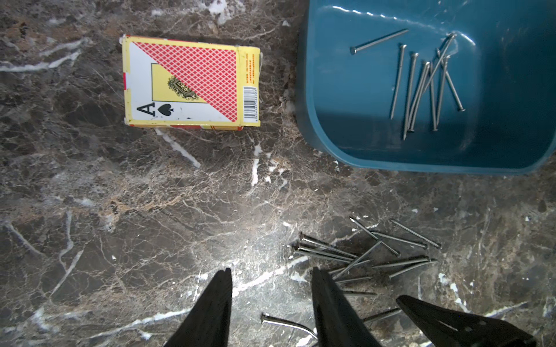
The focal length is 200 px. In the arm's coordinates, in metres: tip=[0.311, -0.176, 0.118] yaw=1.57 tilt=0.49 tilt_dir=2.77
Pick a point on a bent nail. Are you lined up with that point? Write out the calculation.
Bent nail: pixel (285, 322)
Going straight down, the gripper lands at: (254, 220)
Offset right in the picture ≈ 0.033 m
Offset up in the picture ≈ -0.104 m
Picture right, in the arm's axes = (cos(yaw), sin(yaw)) = (cos(1.57), sin(1.57)) = (0.001, 1.000)
Picture up, in the arm's axes = (-sin(yaw), cos(yaw)) = (-1.000, 0.001)
Move = offset right · picture right + offset up · picture up = 0.033 · (0.001, 1.000) + (-0.104) · (-1.000, 0.001) = (0.104, 0.033) m
Goal = tip + move = (0.311, -0.176) + (0.104, 0.033) = (0.415, -0.143) m
Distance to move = √(0.104² + 0.033²) = 0.109 m
Lined up (within 0.02 m)? 0.109 ≥ 0.02, so no
